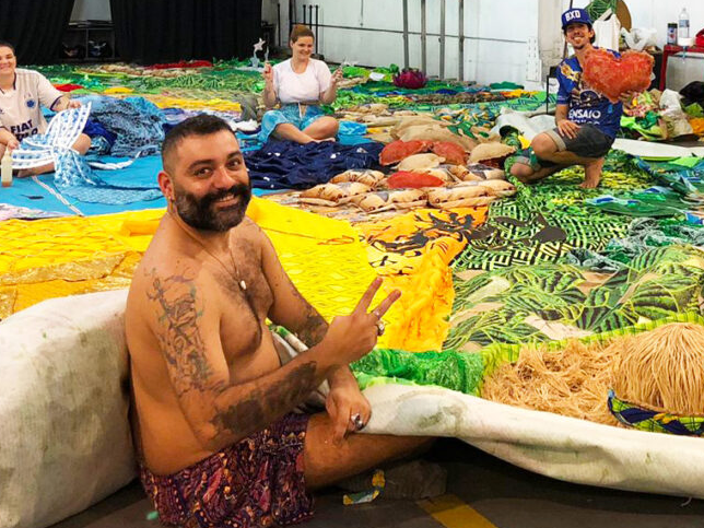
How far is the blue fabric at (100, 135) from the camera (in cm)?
898.4
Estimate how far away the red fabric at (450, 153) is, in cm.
847.7
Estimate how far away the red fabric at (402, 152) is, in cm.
846.1
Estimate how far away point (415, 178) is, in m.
7.512
